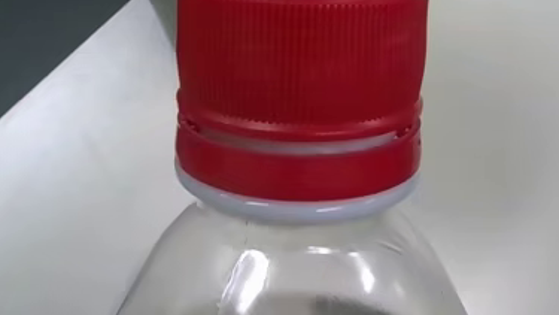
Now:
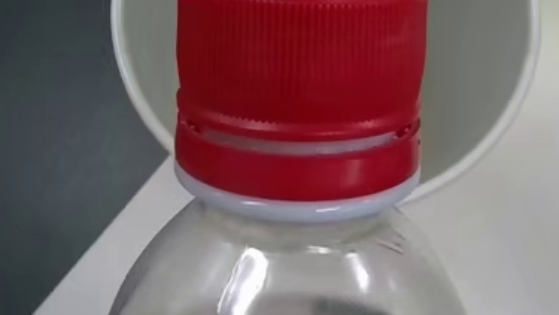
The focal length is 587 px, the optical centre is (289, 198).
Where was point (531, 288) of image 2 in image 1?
[483, 185]
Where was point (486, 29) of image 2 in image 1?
out of view
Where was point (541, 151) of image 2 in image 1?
[504, 49]
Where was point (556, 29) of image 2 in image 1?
out of view
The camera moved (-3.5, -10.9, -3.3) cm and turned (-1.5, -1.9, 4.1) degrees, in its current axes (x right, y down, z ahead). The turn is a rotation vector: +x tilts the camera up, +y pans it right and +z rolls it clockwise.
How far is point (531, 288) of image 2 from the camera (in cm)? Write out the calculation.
Same point in image 1: (483, 185)
Lens distortion: small
With the camera's turn undone = (483, 185) rotated by (1.5, 1.9, -4.1) degrees = (503, 155)
Disparity in y = 155 - 288 = -133 px
Pixels from centre = 155 - 198 = -43 px
Depth = (focal length × move down - pixels from centre × move ahead) / disparity = (587 × (-10.9) - (-43) × (-3.3)) / (-133) = (-6398.3 - 141.9) / (-133) = -6540.2 / (-133) = 49.2 cm
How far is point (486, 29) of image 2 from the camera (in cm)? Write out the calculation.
Same point in image 1: out of view, so can't triangulate
Depth ≈ 32.0 cm
